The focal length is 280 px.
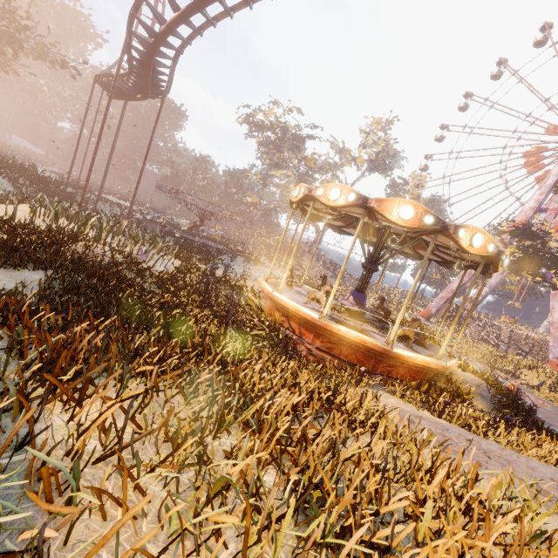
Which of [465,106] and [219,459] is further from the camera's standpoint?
[465,106]

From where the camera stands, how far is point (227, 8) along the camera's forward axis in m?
11.0

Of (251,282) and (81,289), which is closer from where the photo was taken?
(81,289)

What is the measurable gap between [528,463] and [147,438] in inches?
254

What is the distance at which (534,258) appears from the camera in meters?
21.2

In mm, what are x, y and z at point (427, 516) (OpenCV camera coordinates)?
(1113, 1780, 2090)

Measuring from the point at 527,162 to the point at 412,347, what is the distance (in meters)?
44.5

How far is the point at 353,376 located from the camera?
7.97 m

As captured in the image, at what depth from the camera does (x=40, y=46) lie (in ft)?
80.1

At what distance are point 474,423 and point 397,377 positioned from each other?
202cm

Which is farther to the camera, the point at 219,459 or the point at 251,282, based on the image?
the point at 251,282

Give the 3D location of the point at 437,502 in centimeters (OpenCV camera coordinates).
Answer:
(134, 189, 236)

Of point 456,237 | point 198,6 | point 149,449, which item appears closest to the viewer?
point 149,449

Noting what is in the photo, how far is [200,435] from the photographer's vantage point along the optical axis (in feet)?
7.81

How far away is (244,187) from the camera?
7888cm

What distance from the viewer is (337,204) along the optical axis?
26.3ft

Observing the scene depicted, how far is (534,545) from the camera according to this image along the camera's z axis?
259cm

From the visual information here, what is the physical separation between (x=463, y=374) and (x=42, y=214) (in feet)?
57.6

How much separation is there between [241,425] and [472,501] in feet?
7.26

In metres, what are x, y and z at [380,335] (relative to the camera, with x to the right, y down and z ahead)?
(3.44, 1.90, 9.44)

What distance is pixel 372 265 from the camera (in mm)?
10867

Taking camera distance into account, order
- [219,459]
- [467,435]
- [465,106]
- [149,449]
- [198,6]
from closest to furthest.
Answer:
[149,449]
[219,459]
[467,435]
[198,6]
[465,106]

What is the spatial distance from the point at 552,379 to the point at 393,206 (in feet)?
80.0
